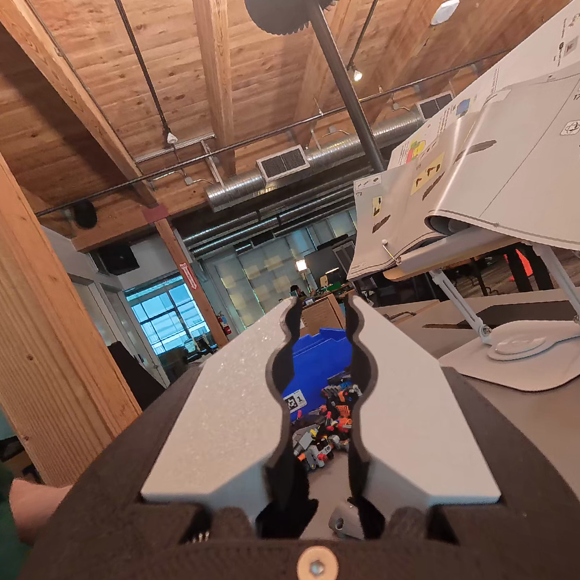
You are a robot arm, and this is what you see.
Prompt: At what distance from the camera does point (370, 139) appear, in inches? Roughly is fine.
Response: roughly 50 inches

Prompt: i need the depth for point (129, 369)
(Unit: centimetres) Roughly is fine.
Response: roughly 151 centimetres

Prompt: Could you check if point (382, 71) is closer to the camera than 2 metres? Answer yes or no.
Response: no

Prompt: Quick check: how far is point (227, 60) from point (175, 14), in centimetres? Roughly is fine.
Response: roughly 48 centimetres

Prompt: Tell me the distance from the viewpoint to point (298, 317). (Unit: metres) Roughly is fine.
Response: roughly 0.13 metres

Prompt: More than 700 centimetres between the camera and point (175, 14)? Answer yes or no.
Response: no

